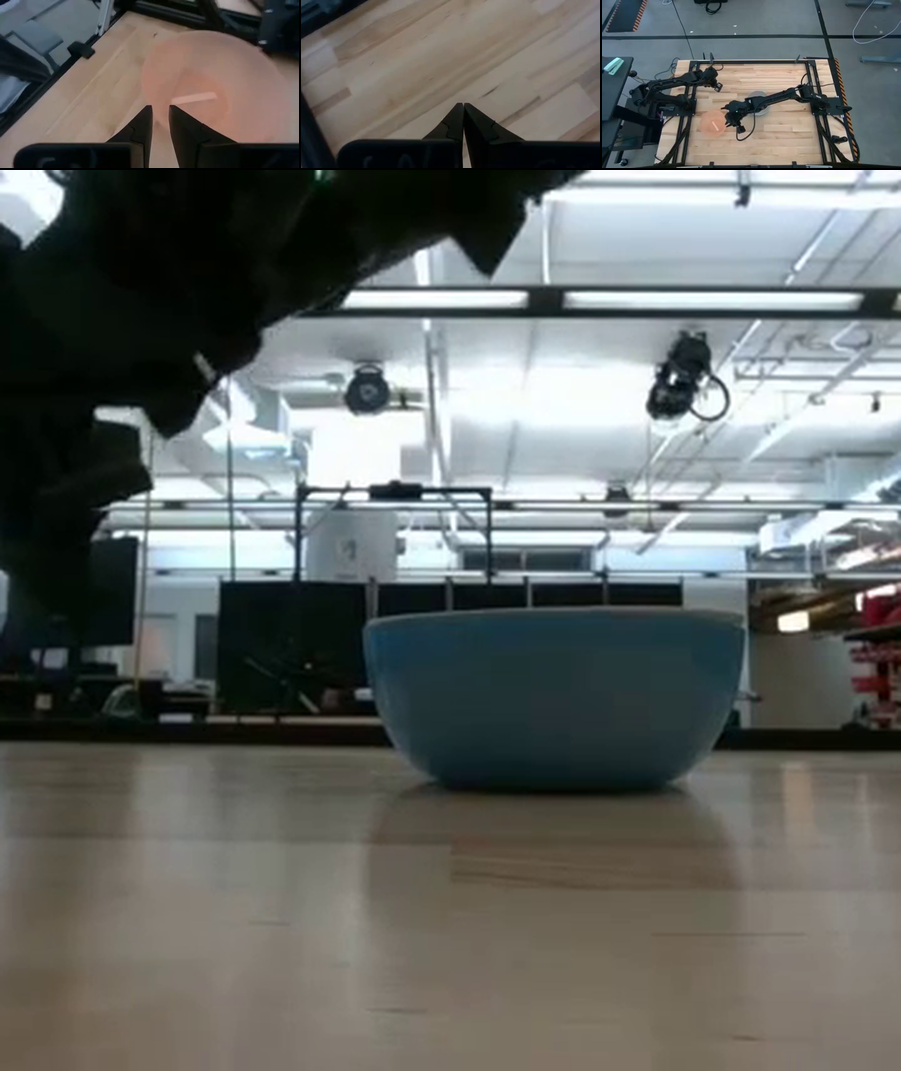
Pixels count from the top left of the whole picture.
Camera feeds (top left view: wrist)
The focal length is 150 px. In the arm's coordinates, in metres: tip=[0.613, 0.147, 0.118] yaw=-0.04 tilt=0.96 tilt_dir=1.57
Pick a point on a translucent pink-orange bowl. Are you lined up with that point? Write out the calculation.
Translucent pink-orange bowl: pixel (219, 88)
Going straight down, the gripper lands at: (160, 147)
Offset right in the picture ≈ 0.104 m
Offset up in the picture ≈ 0.093 m
Picture right, in the arm's axes = (cos(yaw), sin(yaw)) = (cos(-0.04), sin(-0.04)) = (0.999, -0.040)
Picture up, in the arm's axes = (-sin(yaw), cos(yaw)) = (0.040, 0.999)
Move = offset right × picture right + offset up × picture up = 0.104 × (0.999, -0.040) + 0.093 × (0.040, 0.999) = (0.108, 0.089) m
Target = tip + move = (0.613, 0.147) + (0.108, 0.089) = (0.721, 0.236) m
Length of the move = √(0.108² + 0.089²) = 0.140 m
Lined up (within 0.02 m)? 0.140 ≥ 0.02, so no
